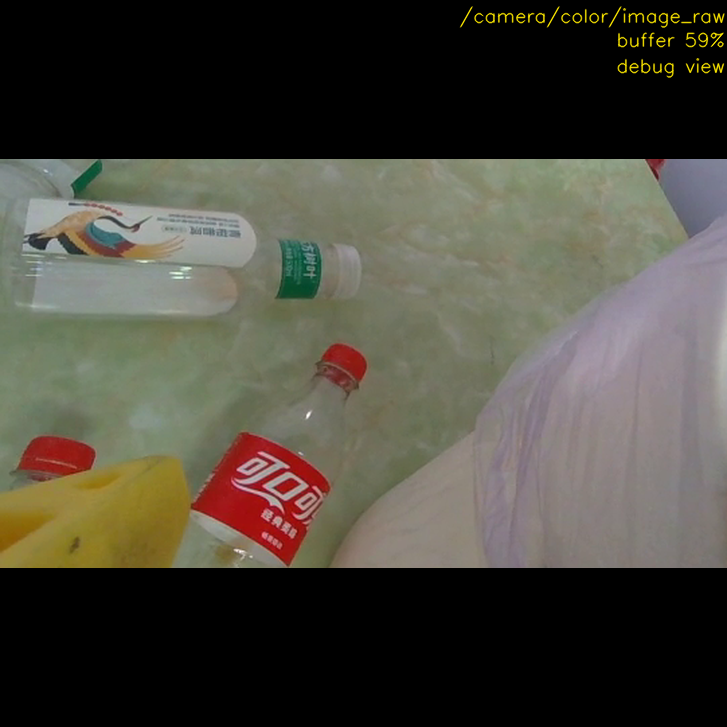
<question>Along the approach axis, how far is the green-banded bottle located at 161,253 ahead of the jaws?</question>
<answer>about 20.0 cm</answer>
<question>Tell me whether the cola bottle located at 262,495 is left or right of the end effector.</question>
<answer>left</answer>
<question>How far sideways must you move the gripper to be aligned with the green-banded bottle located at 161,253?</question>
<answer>left 15.9 cm</answer>
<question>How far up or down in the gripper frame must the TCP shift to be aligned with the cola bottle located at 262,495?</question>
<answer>down 15.1 cm</answer>
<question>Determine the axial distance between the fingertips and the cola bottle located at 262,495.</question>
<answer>about 11.1 cm</answer>
